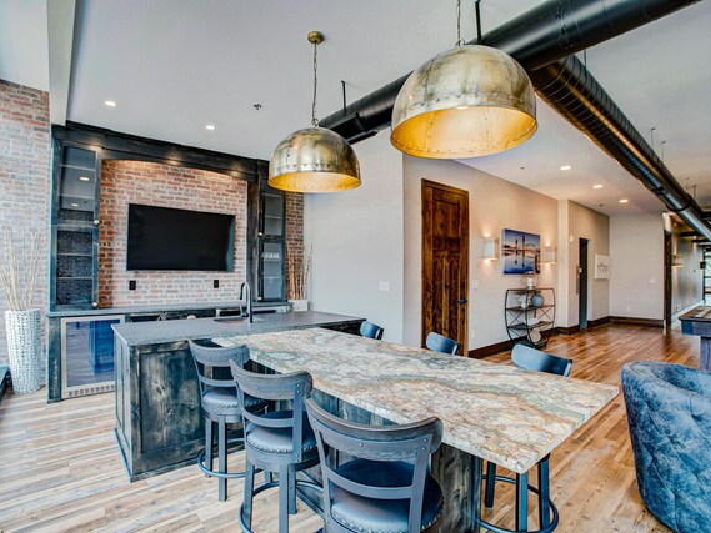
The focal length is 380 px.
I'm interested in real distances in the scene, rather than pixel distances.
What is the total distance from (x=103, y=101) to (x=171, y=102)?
67 cm

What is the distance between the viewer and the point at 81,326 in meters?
4.04

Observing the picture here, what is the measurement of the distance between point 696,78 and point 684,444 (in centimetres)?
308

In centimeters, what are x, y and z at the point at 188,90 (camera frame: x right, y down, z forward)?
(-153, -161, 342)

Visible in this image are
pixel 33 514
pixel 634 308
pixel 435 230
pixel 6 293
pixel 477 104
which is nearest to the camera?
pixel 477 104

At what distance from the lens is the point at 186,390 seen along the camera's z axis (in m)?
2.68

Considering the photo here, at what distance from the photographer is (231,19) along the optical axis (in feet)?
8.04

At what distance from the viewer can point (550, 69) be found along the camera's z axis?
7.83 feet

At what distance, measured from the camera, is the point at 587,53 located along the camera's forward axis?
117 inches

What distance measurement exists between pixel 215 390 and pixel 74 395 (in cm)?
275

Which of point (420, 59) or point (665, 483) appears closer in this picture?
point (665, 483)

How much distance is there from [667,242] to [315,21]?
37.0 feet

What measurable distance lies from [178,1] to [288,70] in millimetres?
964

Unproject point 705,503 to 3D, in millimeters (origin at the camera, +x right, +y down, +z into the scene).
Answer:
(1788, 1217, 2045)

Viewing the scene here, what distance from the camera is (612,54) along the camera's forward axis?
301 cm

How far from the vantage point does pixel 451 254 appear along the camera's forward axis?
18.6 feet

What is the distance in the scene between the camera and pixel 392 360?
2175 mm

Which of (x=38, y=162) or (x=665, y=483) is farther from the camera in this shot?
(x=38, y=162)

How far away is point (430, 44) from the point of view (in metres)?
2.77

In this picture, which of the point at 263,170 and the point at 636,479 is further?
the point at 263,170

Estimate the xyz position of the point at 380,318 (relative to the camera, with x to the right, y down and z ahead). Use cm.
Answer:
(32, 69, 504)

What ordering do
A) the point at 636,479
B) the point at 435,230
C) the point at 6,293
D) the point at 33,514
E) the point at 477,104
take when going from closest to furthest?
the point at 477,104
the point at 33,514
the point at 636,479
the point at 6,293
the point at 435,230

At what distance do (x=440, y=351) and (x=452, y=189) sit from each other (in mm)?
3595
